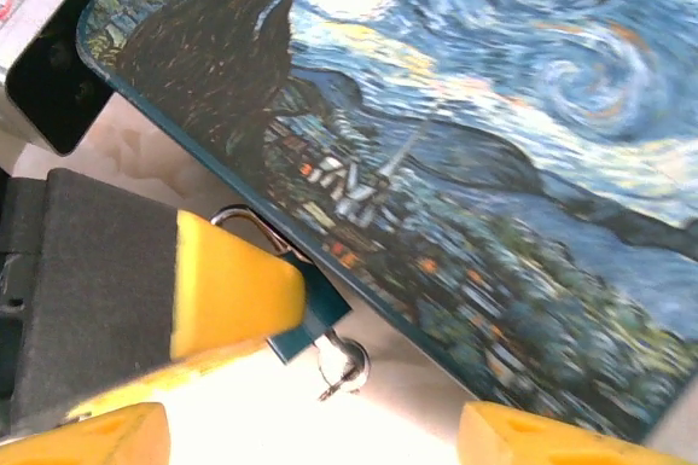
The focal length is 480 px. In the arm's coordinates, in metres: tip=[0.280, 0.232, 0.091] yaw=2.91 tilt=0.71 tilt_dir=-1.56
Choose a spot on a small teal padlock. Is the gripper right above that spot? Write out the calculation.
Small teal padlock: pixel (326, 304)
Spot straight below the gripper: (359, 396)
Error right in the image ≈ -0.002 m
Error up in the image ≈ 0.027 m
Image right, in the arm's axes = (cos(yaw), sin(yaw)) = (cos(2.91), sin(2.91)) = (-0.973, 0.230)
Image up, in the arm's axes = (-sin(yaw), cos(yaw)) = (-0.230, -0.973)
Move = error right * image right + error up * image up = -0.002 * (-0.973, 0.230) + 0.027 * (-0.230, -0.973) = (-0.004, -0.027) m
Goal = tip + move = (0.280, 0.232) + (-0.004, -0.027) = (0.276, 0.205) m
Distance to move = sqrt((-0.004)^2 + (-0.027)^2) = 0.027 m
Lined up (within 0.02 m)? 0.027 >= 0.02, so no
